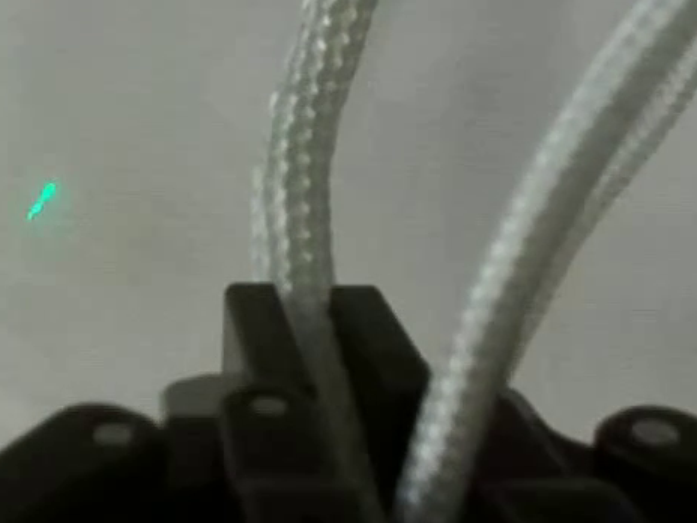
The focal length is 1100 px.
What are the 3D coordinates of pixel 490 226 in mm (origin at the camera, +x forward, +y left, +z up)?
(281, -33, 9)

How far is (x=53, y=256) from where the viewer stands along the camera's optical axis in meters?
0.258

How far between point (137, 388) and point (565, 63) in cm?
13.7

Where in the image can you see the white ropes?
[305, 110]

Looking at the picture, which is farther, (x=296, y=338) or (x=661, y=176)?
(x=661, y=176)

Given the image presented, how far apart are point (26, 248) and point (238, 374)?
0.129m

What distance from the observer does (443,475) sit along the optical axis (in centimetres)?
12.5

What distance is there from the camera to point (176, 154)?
0.887ft

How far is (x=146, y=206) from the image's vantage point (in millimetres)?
266

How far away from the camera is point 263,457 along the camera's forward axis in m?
0.118

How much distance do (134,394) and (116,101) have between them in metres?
0.074

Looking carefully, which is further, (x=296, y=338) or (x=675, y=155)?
(x=675, y=155)

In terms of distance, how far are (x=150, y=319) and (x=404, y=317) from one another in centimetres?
6.0

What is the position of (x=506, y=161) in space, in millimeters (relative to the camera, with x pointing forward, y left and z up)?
(286, -38, 25)

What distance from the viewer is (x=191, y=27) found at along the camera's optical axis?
27.9 cm

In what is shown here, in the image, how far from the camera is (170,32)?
27.8 cm

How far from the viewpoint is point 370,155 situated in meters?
0.280

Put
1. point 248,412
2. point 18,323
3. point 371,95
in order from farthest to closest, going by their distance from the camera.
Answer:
point 371,95, point 18,323, point 248,412
